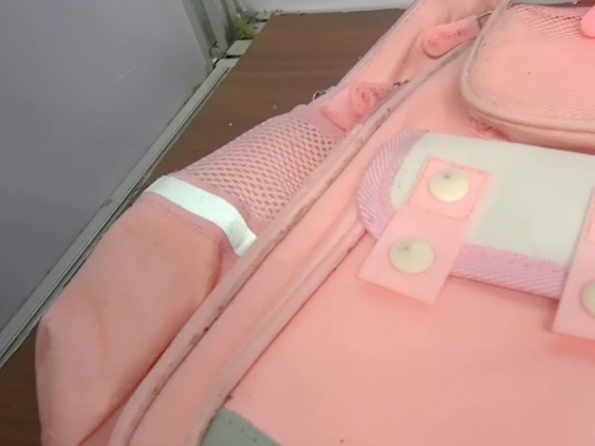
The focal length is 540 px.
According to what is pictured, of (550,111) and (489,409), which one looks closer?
(489,409)

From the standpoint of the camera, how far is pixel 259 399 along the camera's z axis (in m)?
0.148

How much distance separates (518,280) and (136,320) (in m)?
0.125

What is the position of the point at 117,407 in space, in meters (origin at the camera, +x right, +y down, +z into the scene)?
(-0.053, 0.054, 0.177)

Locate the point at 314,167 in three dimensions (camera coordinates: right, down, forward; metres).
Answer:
(0.009, -0.021, 0.222)

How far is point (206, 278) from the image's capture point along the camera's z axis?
202 millimetres

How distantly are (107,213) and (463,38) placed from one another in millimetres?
296

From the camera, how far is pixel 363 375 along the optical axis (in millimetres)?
143

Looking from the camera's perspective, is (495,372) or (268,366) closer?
(495,372)

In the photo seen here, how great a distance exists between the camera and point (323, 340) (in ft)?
0.509

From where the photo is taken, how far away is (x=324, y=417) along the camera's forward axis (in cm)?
13.8

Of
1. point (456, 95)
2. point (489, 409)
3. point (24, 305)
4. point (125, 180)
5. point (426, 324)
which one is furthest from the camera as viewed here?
point (125, 180)

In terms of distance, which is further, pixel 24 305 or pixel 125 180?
pixel 125 180

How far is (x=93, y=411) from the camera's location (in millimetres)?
175

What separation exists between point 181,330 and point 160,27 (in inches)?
14.06

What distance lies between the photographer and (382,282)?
0.161 meters

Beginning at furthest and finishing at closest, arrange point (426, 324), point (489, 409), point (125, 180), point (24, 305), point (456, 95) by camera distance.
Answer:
point (125, 180), point (24, 305), point (456, 95), point (426, 324), point (489, 409)

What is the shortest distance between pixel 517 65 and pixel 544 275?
10.2cm

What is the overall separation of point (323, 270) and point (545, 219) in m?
0.071

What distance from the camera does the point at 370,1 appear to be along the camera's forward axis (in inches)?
18.88

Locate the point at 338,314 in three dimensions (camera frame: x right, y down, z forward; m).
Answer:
(0.013, 0.026, 0.160)

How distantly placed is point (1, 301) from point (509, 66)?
0.337m

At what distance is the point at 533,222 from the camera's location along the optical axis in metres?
0.154
